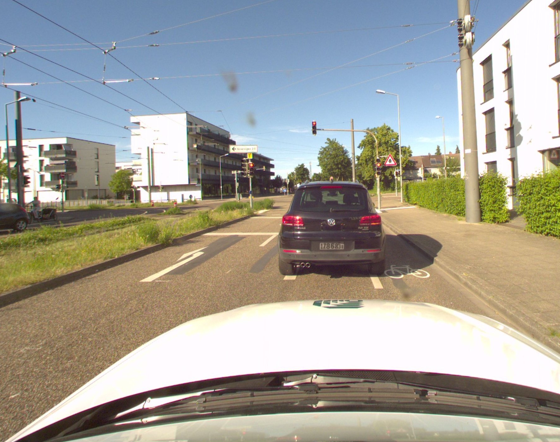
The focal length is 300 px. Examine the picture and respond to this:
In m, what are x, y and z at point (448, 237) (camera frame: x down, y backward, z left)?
(0.46, -7.49, -4.45)

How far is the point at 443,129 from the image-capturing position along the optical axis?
2787cm

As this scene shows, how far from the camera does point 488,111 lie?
14802 mm

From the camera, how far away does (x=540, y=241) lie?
6.07 meters

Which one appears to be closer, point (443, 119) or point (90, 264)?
point (90, 264)

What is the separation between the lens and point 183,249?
27.1 ft

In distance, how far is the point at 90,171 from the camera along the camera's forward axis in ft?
236

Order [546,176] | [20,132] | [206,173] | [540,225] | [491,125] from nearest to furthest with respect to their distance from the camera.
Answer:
1. [546,176]
2. [540,225]
3. [491,125]
4. [20,132]
5. [206,173]

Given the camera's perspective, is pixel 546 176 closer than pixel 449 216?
Yes

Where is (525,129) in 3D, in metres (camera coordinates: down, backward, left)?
(-3.95, -11.56, -10.96)

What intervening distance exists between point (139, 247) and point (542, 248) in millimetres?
9027

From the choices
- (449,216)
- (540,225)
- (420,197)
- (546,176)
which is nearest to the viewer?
(546,176)

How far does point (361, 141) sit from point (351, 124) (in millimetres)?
3901

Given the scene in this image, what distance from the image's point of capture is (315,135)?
19052 millimetres

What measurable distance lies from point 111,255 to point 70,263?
72 centimetres

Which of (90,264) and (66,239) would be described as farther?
(66,239)

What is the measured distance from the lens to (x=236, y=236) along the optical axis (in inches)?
405

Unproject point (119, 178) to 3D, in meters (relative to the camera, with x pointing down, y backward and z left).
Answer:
(-8.51, -64.81, 30.04)

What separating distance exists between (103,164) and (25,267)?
77157mm

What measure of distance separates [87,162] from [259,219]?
6898 cm

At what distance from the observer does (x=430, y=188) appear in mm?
14778

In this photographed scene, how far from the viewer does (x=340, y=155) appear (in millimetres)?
66509

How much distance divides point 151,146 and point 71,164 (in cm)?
1769
